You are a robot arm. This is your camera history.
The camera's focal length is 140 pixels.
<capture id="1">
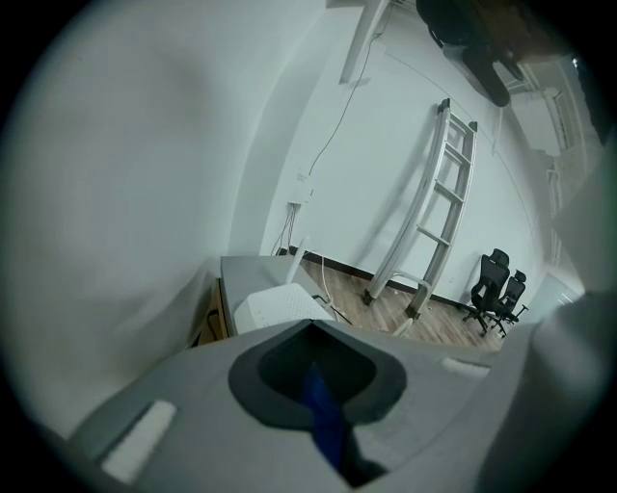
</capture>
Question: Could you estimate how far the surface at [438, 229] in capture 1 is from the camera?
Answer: The surface at [438, 229] in capture 1 has a depth from the camera of 1185 mm.

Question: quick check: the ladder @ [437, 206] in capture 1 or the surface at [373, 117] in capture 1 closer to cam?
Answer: Checking the ladder @ [437, 206] in capture 1 against the surface at [373, 117] in capture 1, the one with less depth is the surface at [373, 117] in capture 1.

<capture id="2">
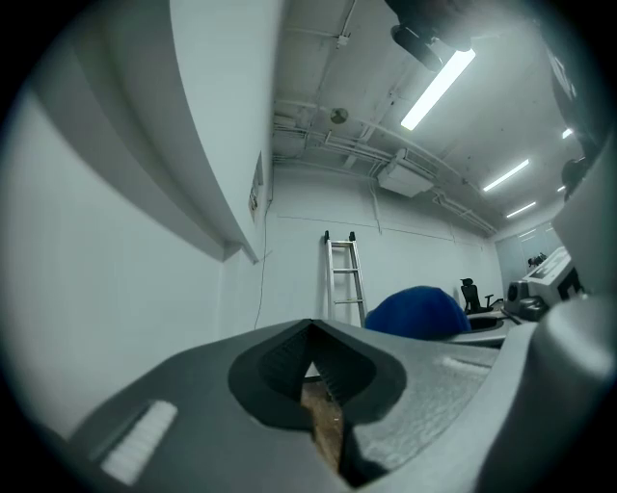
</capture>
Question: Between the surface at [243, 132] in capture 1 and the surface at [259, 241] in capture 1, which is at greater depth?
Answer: Comparing the surface at [259, 241] in capture 1 and the surface at [243, 132] in capture 1, the more distant object is the surface at [259, 241] in capture 1.

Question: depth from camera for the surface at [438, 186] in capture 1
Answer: From the lens, the surface at [438, 186] in capture 1 is about 827 mm away.

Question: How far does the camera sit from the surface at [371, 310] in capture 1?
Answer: The z-distance from the camera to the surface at [371, 310] in capture 1 is 979 mm.

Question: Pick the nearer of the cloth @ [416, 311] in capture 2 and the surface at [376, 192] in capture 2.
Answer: The cloth @ [416, 311] in capture 2 and the surface at [376, 192] in capture 2 differ in depth, and the closer of them is the cloth @ [416, 311] in capture 2.

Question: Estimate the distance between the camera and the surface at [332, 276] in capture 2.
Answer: Relative to the camera, the surface at [332, 276] in capture 2 sits at a depth of 1568 mm.

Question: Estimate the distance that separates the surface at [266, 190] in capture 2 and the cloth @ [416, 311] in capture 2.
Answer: Taking depth into account, the surface at [266, 190] in capture 2 and the cloth @ [416, 311] in capture 2 are 1839 mm apart.

